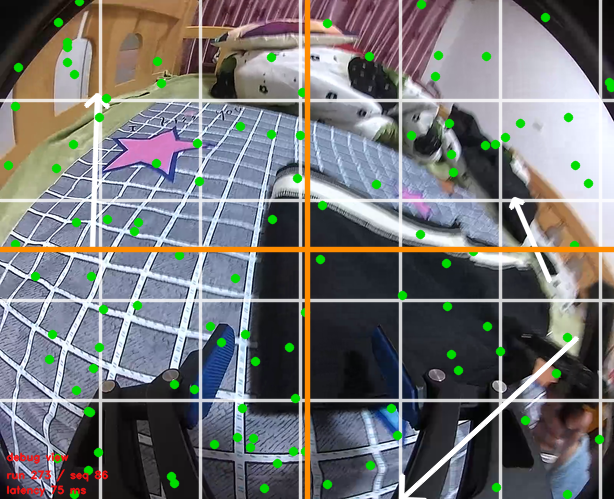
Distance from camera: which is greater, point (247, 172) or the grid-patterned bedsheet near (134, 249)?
Point (247, 172)
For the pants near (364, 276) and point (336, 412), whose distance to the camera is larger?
The pants near (364, 276)
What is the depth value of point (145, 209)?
0.193 m
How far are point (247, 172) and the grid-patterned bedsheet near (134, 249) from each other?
0.175 m
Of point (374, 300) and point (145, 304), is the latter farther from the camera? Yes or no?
No
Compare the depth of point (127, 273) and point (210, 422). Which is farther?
Point (127, 273)
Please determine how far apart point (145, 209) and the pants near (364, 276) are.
0.218 m
